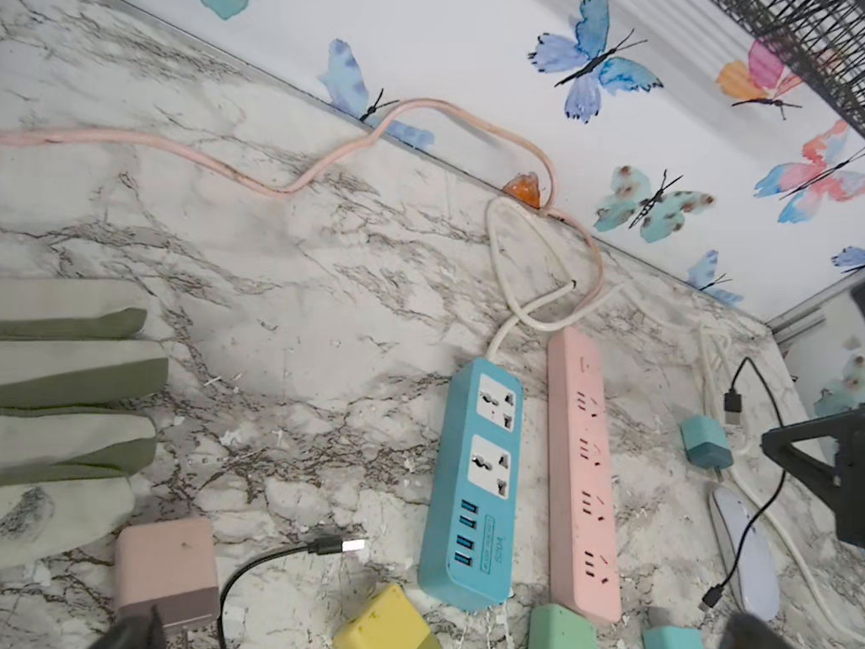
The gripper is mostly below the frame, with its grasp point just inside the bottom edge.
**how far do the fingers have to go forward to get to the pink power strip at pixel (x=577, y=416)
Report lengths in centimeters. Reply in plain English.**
About 31.7 cm along the axis.

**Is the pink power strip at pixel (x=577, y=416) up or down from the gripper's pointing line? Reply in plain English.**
It's down in the gripper's frame.

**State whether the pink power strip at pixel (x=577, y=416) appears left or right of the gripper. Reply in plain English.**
Right, that's it.

